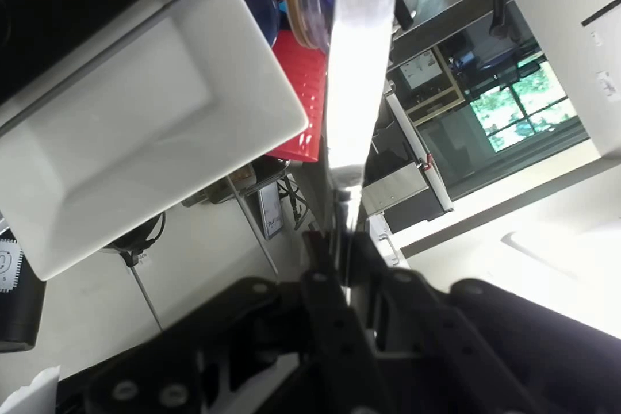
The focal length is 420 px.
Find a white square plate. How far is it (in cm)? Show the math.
Pixel: (186, 107)
Edges: (98, 67), (177, 202)
Apparent span = √((177 − 98)² + (202 − 67)²) = 156 px
Real span ≈ 8.4 cm
Distance from the camera = focal length × real span ÷ apparent span = 420 × 8.4 ÷ 156 = 22.6 cm
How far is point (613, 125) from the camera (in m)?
3.942
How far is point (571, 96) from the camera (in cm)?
433.2
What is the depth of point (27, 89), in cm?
23.3
